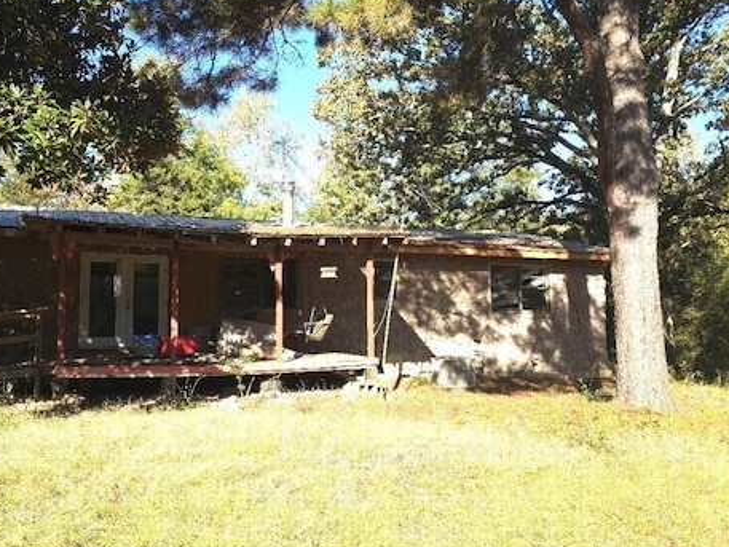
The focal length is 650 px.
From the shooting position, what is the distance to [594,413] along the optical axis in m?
9.48

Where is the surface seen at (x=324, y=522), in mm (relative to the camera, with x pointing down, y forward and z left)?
(1732, 4473, 283)

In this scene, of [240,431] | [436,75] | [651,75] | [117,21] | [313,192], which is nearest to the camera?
[240,431]

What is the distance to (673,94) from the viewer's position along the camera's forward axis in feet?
62.3

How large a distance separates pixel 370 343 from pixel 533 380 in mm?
4494

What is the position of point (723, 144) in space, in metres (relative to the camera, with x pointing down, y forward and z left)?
(-3.61, 19.21, -10.00)

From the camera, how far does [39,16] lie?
7764 mm

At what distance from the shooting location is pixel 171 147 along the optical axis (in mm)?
9454

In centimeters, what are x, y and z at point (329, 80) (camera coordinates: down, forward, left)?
(-714, 2408, 134)

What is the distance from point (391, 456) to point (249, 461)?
4.64 ft

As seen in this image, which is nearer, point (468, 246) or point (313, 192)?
point (468, 246)

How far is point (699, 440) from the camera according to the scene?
7822mm

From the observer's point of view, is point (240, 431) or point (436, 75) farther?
point (436, 75)

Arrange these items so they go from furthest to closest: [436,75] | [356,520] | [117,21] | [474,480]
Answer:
1. [436,75]
2. [117,21]
3. [474,480]
4. [356,520]

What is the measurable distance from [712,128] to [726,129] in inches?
14.4

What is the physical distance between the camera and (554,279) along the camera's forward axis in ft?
48.6

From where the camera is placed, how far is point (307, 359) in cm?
1102

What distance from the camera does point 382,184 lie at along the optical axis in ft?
81.3

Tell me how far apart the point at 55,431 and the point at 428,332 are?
829cm

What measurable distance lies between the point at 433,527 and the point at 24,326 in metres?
9.27

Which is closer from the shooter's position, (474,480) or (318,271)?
(474,480)

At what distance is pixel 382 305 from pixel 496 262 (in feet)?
9.11

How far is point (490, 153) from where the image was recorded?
2096 centimetres
